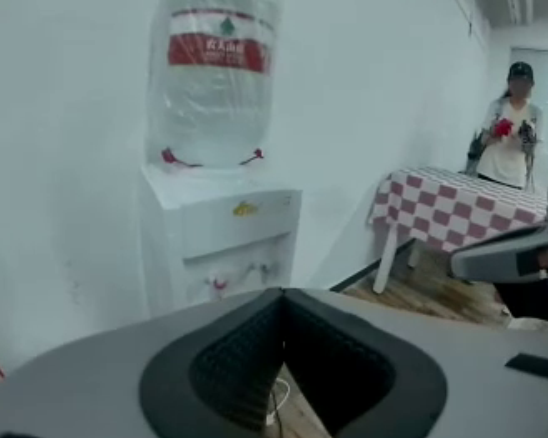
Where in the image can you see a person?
[508, 129]

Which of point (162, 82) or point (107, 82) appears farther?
point (107, 82)

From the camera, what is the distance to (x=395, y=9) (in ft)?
2.835

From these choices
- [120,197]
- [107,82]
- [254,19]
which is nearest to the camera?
[254,19]

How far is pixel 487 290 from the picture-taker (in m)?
1.420

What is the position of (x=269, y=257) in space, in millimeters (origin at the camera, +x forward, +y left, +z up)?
(578, 11, -88)

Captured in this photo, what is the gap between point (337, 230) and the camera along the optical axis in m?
1.184

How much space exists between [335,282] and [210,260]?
103.6 centimetres

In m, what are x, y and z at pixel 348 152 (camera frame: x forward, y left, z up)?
(1.014, -0.321, 0.278)

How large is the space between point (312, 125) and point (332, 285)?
2.926 ft

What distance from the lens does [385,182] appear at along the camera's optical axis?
4.052 feet

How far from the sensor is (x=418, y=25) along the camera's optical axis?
1015 mm

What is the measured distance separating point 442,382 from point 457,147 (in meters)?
2.621

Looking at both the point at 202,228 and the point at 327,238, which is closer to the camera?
the point at 202,228

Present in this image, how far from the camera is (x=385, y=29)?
0.875 metres

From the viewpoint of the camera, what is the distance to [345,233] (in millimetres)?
1240

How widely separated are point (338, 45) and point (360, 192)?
0.679 metres

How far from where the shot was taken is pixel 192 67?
0.352m
